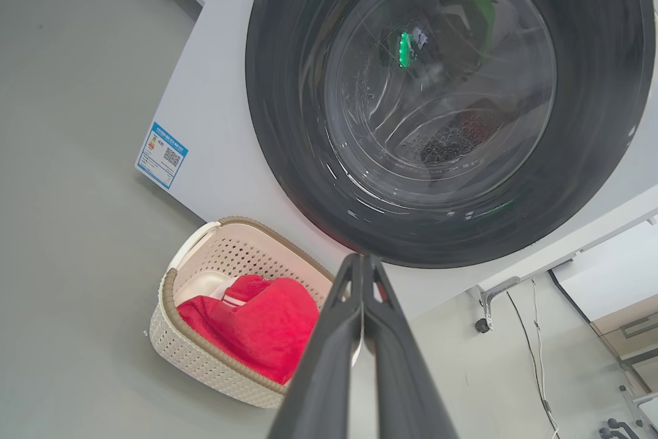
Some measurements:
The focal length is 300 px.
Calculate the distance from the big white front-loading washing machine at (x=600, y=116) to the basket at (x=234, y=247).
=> The big white front-loading washing machine at (x=600, y=116) and the basket at (x=234, y=247) sit about 51.9 cm from each other.
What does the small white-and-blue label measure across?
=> Measured across, the small white-and-blue label comes to 6.7 cm.
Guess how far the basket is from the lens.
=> Measured from the camera, the basket is 46.8 cm away.
